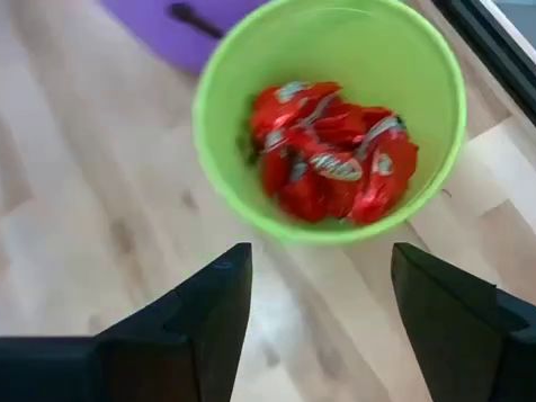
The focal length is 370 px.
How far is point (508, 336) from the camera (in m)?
0.06
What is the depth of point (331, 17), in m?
0.23
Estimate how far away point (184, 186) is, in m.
0.32
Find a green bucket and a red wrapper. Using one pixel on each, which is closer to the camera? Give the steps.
Green bucket: at (364, 44), depth ≈ 24.1 cm
Red wrapper: at (302, 198), depth ≈ 26.9 cm
Comparison: 24.1 < 26.9
Closer to the camera: green bucket
